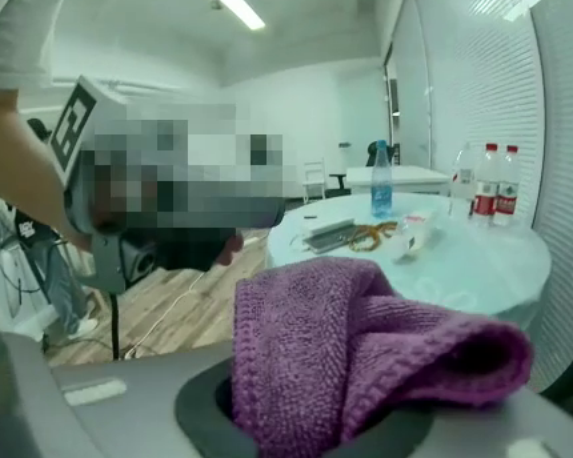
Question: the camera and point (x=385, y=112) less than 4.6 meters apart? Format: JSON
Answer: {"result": true}

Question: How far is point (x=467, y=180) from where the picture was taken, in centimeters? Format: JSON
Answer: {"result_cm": 42.9}

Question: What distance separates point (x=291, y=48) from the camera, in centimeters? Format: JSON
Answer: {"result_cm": 291.9}

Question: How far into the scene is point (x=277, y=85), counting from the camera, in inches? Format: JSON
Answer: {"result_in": 129.2}

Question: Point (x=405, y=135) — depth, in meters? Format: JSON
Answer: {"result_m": 1.952}

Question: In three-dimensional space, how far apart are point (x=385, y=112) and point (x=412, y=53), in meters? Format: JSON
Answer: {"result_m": 1.732}

